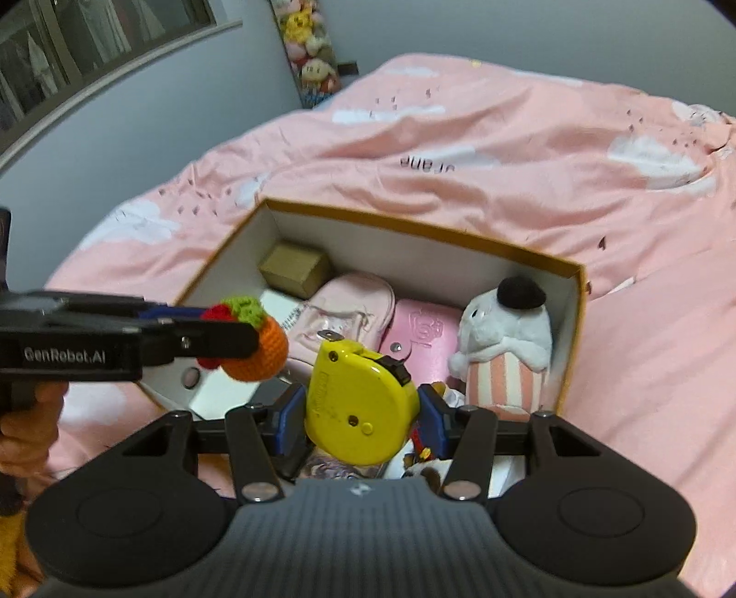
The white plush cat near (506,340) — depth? The depth is 21.8 centimetres.
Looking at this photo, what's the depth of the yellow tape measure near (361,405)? About 12.0 centimetres from the camera.
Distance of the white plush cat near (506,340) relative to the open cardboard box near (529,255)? Roughly 6.2 centimetres in a straight line.
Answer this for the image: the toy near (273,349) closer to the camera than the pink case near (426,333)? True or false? true
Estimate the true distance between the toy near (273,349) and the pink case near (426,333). Roughly 16.5 centimetres in a straight line.
